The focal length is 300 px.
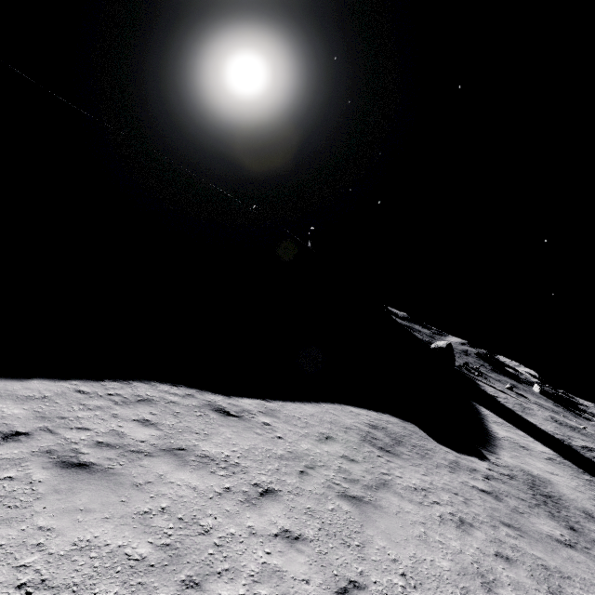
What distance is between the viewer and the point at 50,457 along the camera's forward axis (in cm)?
520

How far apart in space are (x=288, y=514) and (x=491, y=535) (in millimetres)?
6152

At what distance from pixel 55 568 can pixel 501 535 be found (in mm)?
10320

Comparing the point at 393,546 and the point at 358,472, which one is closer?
the point at 393,546

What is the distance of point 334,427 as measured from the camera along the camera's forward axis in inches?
434

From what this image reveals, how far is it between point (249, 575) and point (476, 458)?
14662 millimetres

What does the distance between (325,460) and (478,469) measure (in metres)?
9.32

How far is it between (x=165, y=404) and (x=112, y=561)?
14.5 ft

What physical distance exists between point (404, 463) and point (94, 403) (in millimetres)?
9785

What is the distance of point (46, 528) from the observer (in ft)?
13.3

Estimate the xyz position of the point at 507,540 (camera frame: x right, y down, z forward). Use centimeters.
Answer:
(570, 661, 809)

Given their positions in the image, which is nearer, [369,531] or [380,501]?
[369,531]

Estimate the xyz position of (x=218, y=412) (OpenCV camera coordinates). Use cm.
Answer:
(-232, 339, 879)

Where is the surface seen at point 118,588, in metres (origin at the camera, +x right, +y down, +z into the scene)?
(-2.20, 3.58, 3.66)

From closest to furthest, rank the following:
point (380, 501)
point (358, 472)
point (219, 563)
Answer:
point (219, 563)
point (380, 501)
point (358, 472)

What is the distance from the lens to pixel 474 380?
4138 centimetres

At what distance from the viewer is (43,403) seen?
654 cm

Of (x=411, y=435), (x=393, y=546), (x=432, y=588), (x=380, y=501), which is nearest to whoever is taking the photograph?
(x=432, y=588)

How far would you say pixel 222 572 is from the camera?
4293 millimetres

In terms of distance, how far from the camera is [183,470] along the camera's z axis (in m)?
6.00

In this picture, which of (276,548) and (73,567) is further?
(276,548)

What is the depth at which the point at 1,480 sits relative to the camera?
450 centimetres

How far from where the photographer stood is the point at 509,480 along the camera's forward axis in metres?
13.7
